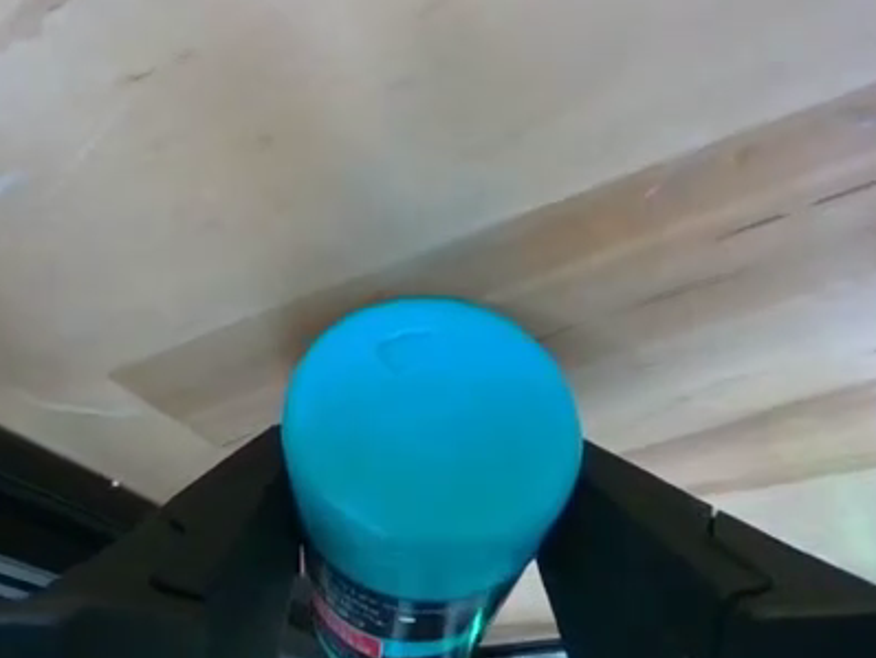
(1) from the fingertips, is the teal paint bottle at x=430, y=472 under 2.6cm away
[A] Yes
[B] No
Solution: B
